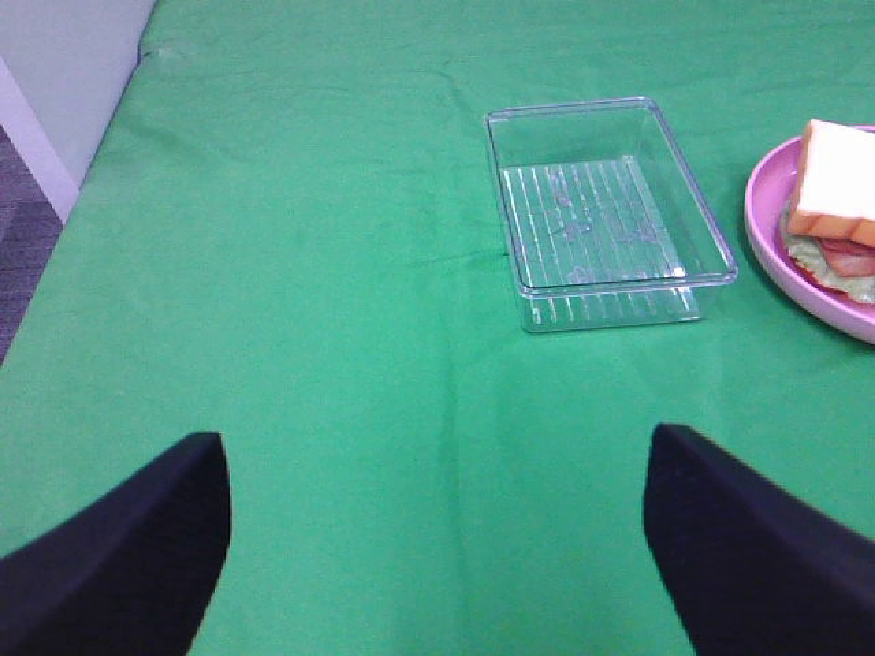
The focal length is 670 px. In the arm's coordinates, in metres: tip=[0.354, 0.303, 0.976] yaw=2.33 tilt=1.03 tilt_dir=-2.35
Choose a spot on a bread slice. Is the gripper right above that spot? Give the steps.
Bread slice: pixel (834, 194)
Where the gripper would land: below the image
Offset right in the image ≈ 0.252 m
Offset up in the image ≈ 0.275 m
Image right, in the arm's axes = (cos(yaw), sin(yaw)) = (cos(2.33), sin(2.33)) = (-0.688, 0.725)
Image up, in the arm's axes = (-sin(yaw), cos(yaw)) = (-0.725, -0.688)
Move = offset right × image right + offset up × image up = 0.252 × (-0.688, 0.725) + 0.275 × (-0.725, -0.688) = (-0.373, -0.007) m
New position = tip + move = (0.354, 0.303) + (-0.373, -0.007) = (-0.019, 0.296) m
Length of the move = √((-0.373)² + (-0.007)²) = 0.373 m
Lined up (within 0.02 m)? 0.373 ≥ 0.02, so no
